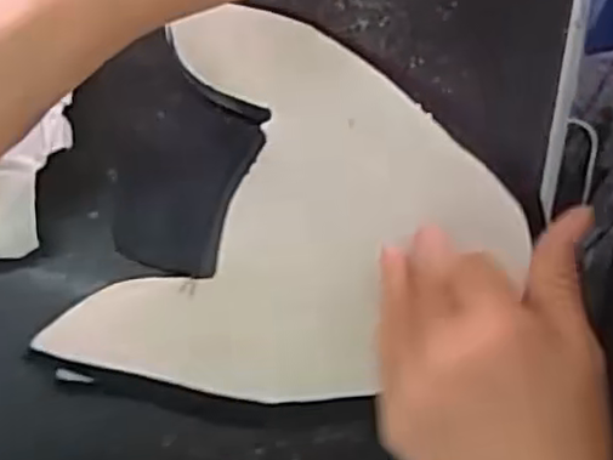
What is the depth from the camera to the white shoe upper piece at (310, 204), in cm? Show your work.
Opposite edges: (178, 59), (525, 214)
Physical size parallel to the image plane ≈ 17.6 cm
Size in the image = sqrt((525 - 178)^2 + (214 - 59)^2) = 380 px
Focal length ≈ 810 px
Depth = focal length * physical size / size in the image = 810 * 17.6 / 380 = 37.5 cm
